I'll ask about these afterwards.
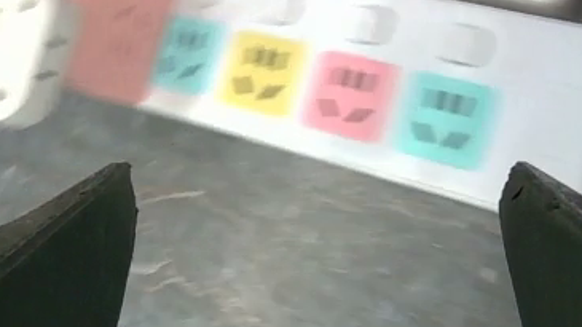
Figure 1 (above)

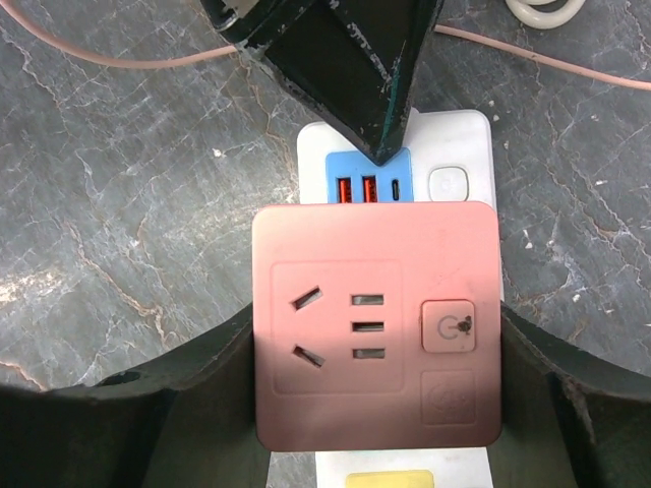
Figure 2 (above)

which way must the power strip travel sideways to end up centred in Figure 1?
left

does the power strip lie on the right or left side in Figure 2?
right

